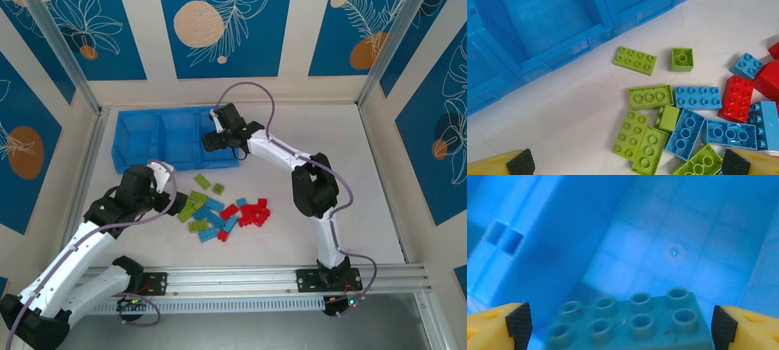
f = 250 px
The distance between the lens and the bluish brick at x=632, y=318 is 10 centimeters.
